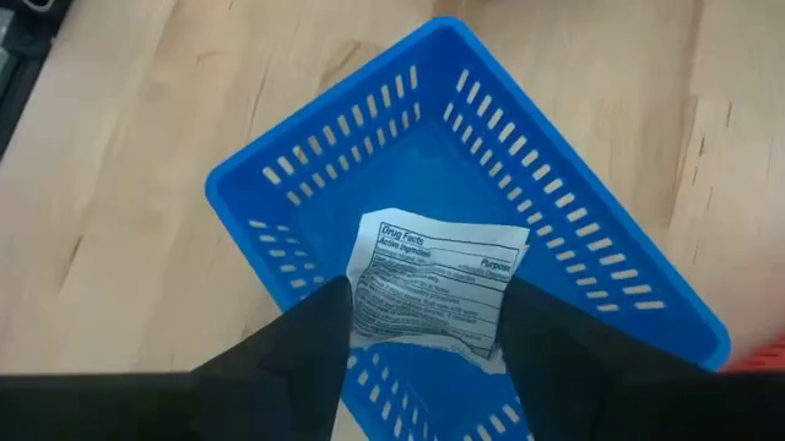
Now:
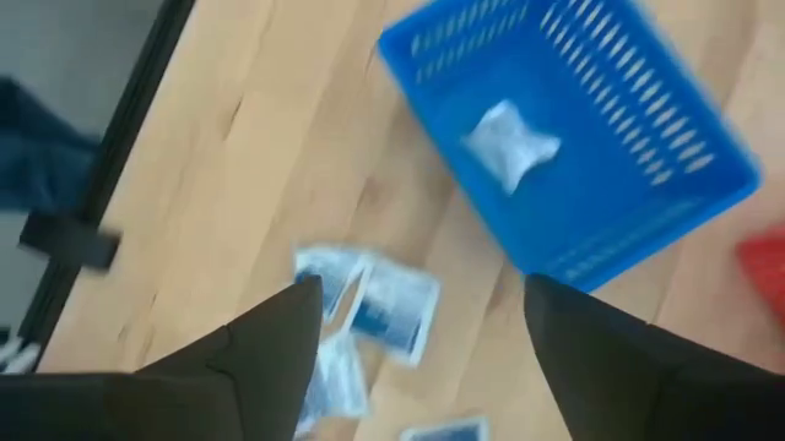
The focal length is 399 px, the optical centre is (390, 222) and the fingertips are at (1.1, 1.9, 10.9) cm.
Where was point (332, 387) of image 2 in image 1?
out of view
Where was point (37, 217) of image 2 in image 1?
out of view
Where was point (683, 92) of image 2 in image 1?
[615, 225]
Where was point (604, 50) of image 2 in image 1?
[515, 159]
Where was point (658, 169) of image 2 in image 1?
[602, 298]
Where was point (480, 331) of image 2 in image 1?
out of view
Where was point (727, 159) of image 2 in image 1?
[682, 311]
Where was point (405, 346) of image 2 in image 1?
out of view
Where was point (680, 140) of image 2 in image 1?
[621, 274]
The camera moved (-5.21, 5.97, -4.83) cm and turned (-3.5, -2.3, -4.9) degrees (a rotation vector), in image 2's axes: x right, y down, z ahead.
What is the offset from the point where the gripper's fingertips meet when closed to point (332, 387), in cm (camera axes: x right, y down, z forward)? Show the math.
Match in image 1: out of view, so can't triangulate
Estimated depth ≈ 22.8 cm
Right of the camera = (x - centre x) · depth / focal length = (332 - 390) · 22.8 / 399 = -3.3 cm
Down from the camera = (y - centre y) · depth / focal length = (387 - 222) · 22.8 / 399 = 9.4 cm
From the fingertips = (right, down, depth) - fingertips = (-3.3, 9.4, 22.8) - (1.1, 1.9, 10.9) = (-4.4, 7.5, 11.9) cm
Between the fingers? no
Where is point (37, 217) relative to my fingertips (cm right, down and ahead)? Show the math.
Match in image 1: out of view, so can't triangulate
Estimated depth ≈ 24.3 cm
Right of the camera ≈ -21.8 cm
Down from the camera ≈ -0.3 cm
From the fingertips = (right, down, depth) - fingertips = (-21.8, -0.3, 24.3) - (1.1, 1.9, 10.9) = (-22.9, -2.2, 13.4) cm
Between the fingers? no
